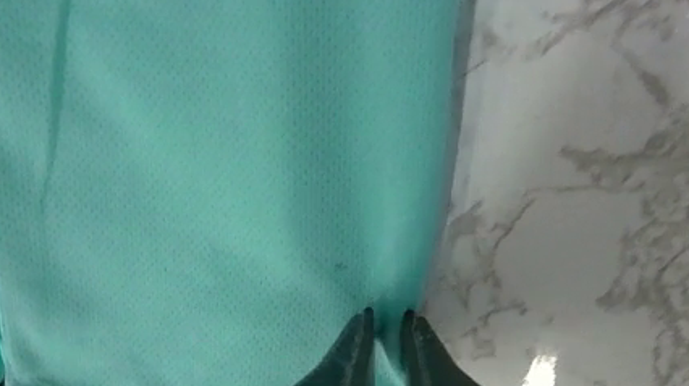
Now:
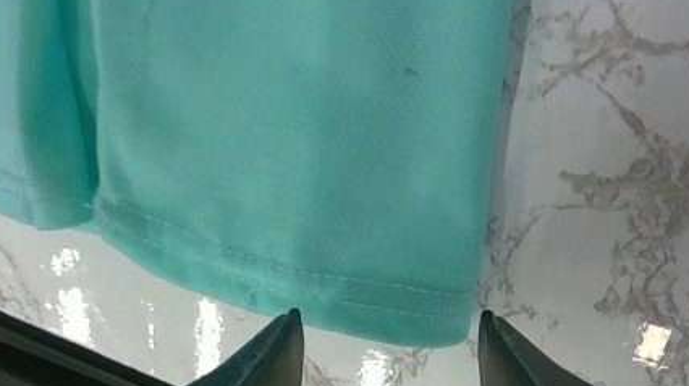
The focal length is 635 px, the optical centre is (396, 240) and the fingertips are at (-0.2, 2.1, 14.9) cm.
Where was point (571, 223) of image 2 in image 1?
[573, 208]
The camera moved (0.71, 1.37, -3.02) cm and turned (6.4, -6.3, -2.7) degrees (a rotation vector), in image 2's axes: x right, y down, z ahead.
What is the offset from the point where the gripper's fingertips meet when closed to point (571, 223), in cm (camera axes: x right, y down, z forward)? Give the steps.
Same point in image 1: (573, 208)
Lens distortion: small
Corrected for the turn = (573, 208) rotated by (-6.4, 6.3, 2.7) degrees = (651, 290)
Parallax in x = 651 − 571 = 80 px
Pixels from centre = 651 − 396 = 255 px
Depth = (focal length × move right − pixels from centre × move ahead) ÷ parallax = (635 × 0.71 − 255 × (-3.02)) ÷ 80 = (450.85 − (-770.1)) ÷ 80 = 1220.95 ÷ 80 = 15.3 cm
Right of the camera = (x − centre x) × depth ÷ focal length = (571 − 396) × 15.3 ÷ 635 = 4.2 cm
Down from the camera = (y − centre y) × depth ÷ focal length = (223 − 240) × 15.3 ÷ 635 = -0.4 cm
Offset = (right, down, depth) − fingertips = (4.2, -0.4, 15.3) − (-0.2, 2.1, 14.9) = (4.4, -2.5, 0.4) cm
Between the fingers? no
